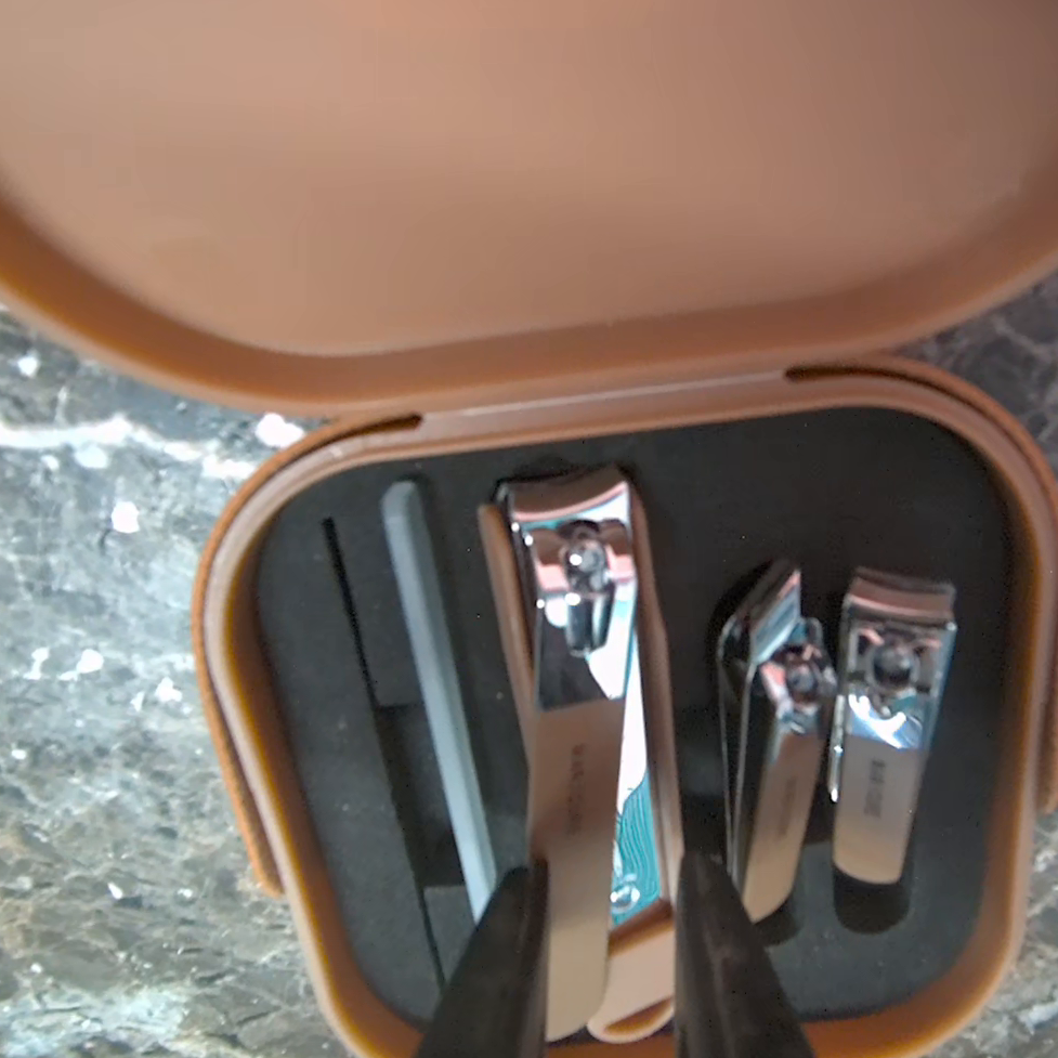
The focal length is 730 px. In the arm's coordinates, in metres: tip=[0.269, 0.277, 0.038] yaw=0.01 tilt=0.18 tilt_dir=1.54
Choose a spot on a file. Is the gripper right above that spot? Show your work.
File: pixel (436, 700)
Spot straight below the gripper: (613, 882)
Gap right in the picture ≈ -0.023 m
Gap up in the picture ≈ 0.024 m
Picture right, in the arm's axes = (cos(yaw), sin(yaw)) = (cos(0.01), sin(0.01)) = (1.000, 0.010)
Picture up, in the arm's axes = (-sin(yaw), cos(yaw)) = (-0.010, 1.000)
Move = gap right × picture right + gap up × picture up = -0.023 × (1.000, 0.010) + 0.024 × (-0.010, 1.000) = (-0.023, 0.024) m
New position = tip + move = (0.269, 0.277) + (-0.023, 0.024) = (0.246, 0.301) m
Distance to move = √((-0.023)² + 0.024²) = 0.033 m
Lined up (within 0.02 m)? 0.033 ≥ 0.02, so no
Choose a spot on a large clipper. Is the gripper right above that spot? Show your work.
Large clipper: pixel (588, 700)
Spot straight below the gripper: (613, 882)
Gap right in the picture ≈ -0.003 m
Gap up in the picture ≈ 0.026 m
Picture right, in the arm's axes = (cos(yaw), sin(yaw)) = (cos(0.01), sin(0.01)) = (1.000, 0.010)
Picture up, in the arm's axes = (-sin(yaw), cos(yaw)) = (-0.010, 1.000)
Move = gap right × picture right + gap up × picture up = -0.003 × (1.000, 0.010) + 0.026 × (-0.010, 1.000) = (-0.003, 0.026) m
New position = tip + move = (0.269, 0.277) + (-0.003, 0.026) = (0.266, 0.303) m
Distance to move = √((-0.003)² + 0.026²) = 0.026 m
Lined up (within 0.02 m)? 0.026 ≥ 0.02, so no
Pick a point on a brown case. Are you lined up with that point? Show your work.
Brown case: pixel (1037, 700)
Spot straight below the gripper: (613, 882)
Gap right in the picture ≈ 0.056 m
Gap up in the picture ≈ 0.023 m
Picture right, in the arm's axes = (cos(yaw), sin(yaw)) = (cos(0.01), sin(0.01)) = (1.000, 0.010)
Picture up, in the arm's axes = (-sin(yaw), cos(yaw)) = (-0.010, 1.000)
Move = gap right × picture right + gap up × picture up = 0.056 × (1.000, 0.010) + 0.023 × (-0.010, 1.000) = (0.056, 0.024) m
New position = tip + move = (0.269, 0.277) + (0.056, 0.024) = (0.325, 0.301) m
Distance to move = √(0.056² + 0.024²) = 0.061 m
Lined up (within 0.02 m)? 0.061 ≥ 0.02, so no
